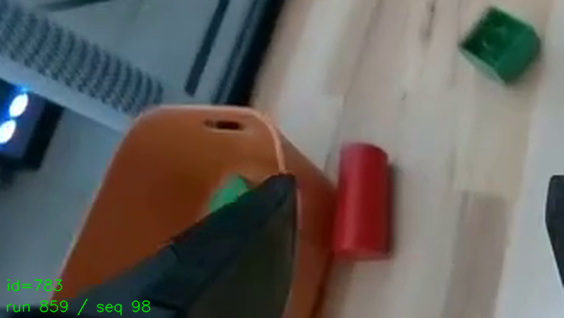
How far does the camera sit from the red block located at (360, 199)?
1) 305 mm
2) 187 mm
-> 1
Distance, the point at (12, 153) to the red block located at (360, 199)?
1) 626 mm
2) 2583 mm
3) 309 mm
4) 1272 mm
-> 2
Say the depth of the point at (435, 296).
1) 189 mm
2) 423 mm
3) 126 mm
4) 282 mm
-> 4
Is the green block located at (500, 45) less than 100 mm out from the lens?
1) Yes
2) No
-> 2
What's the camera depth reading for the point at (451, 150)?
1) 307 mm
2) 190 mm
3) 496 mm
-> 1
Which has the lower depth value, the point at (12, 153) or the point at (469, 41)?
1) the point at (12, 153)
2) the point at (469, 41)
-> 2
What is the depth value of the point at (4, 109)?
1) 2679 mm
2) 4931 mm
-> 1
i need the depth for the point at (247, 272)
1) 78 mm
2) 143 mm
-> 1
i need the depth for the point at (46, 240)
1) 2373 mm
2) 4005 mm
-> 1
